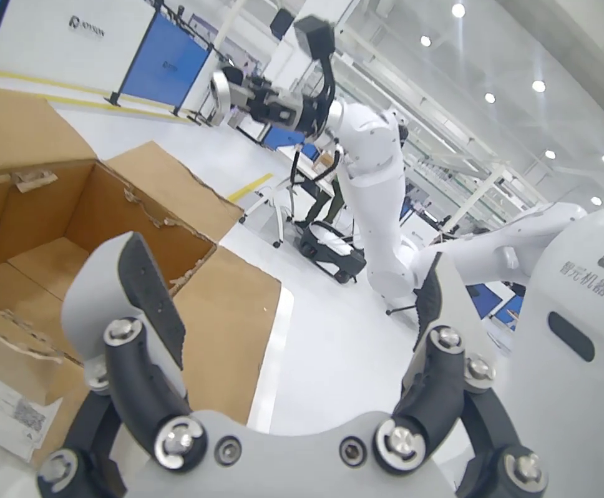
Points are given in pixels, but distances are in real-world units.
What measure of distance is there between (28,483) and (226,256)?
0.330 metres

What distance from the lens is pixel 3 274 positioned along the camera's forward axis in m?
0.376

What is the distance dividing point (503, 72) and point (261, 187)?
6.658 m

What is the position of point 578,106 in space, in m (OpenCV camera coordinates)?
(6.588, -3.395, 6.721)

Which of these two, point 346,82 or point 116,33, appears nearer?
point 116,33

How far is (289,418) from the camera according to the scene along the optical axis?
58.29 inches

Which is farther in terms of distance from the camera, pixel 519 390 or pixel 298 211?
pixel 298 211

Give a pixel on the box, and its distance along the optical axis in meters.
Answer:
(10, 212), 0.344 meters

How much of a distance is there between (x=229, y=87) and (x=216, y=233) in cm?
23.7

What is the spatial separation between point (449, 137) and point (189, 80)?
237.46 inches

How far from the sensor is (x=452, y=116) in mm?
7256

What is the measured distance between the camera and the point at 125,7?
7.663ft

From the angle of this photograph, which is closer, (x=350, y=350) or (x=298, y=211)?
(x=350, y=350)

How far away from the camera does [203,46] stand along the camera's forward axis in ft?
12.394

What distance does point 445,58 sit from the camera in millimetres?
6908

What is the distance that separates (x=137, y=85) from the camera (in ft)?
10.467

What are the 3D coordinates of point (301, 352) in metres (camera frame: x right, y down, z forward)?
(-0.004, 0.666, 1.933)

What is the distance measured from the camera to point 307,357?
75.53 inches
